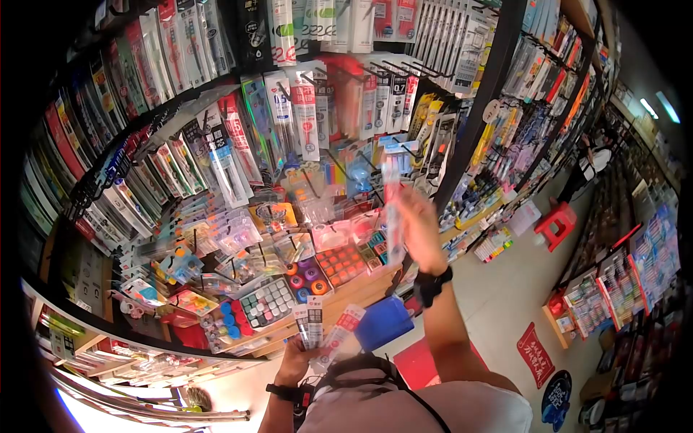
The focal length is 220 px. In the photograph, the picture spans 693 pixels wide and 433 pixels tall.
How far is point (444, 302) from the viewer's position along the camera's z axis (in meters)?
0.376

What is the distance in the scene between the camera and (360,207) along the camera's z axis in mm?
584

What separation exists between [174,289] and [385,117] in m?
0.668

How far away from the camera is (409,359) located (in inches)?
54.21

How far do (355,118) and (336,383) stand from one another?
61.1 centimetres

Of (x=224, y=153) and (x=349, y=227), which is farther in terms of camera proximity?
(x=349, y=227)

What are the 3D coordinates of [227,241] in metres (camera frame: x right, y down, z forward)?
(-0.252, 0.023, 0.377)

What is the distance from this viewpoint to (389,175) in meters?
0.355

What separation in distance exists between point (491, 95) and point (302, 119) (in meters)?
0.333

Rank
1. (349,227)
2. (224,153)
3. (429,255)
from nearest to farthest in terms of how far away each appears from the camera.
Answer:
(224,153), (429,255), (349,227)

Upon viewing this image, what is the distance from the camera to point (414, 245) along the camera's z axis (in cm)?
37.9

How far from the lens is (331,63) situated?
31.4cm

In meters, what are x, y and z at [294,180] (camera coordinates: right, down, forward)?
(-0.132, -0.102, 0.448)

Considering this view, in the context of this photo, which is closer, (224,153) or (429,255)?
(224,153)

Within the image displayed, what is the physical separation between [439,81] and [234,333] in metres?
0.938

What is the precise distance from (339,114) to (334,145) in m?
0.092

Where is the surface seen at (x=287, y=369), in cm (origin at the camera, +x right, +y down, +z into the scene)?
(-16.0, 31.6, 41.1)

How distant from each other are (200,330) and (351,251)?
0.680 m

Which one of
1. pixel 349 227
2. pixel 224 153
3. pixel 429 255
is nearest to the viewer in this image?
pixel 224 153

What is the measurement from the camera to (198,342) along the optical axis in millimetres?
589

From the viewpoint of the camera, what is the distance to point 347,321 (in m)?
0.491

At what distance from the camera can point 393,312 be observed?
4.066 feet
